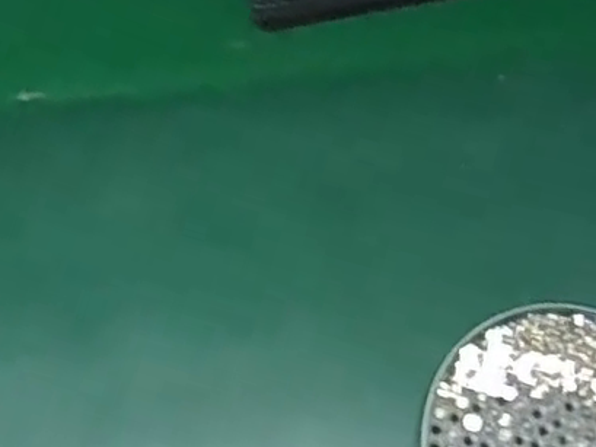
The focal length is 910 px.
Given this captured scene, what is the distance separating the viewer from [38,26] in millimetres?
489

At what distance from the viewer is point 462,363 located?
384 millimetres

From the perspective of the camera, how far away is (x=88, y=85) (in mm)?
472

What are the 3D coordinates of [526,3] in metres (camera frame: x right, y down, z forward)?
(0.122, -0.117, 0.474)

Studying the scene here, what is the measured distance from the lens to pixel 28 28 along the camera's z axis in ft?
1.603

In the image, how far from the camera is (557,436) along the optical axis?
0.374 m

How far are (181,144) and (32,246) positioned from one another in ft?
0.282

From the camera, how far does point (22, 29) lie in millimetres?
488

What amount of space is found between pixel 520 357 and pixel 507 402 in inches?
0.75

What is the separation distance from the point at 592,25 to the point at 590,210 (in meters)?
0.108

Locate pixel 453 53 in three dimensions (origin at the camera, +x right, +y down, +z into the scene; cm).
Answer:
(8.1, -8.8, 46.2)

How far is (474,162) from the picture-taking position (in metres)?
0.448

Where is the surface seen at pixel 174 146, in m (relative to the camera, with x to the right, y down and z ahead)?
(-0.062, -0.040, 0.462)

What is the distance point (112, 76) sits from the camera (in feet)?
1.555

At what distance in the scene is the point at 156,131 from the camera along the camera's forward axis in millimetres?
464

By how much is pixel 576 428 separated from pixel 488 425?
0.114 feet

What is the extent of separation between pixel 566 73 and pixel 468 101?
0.173ft
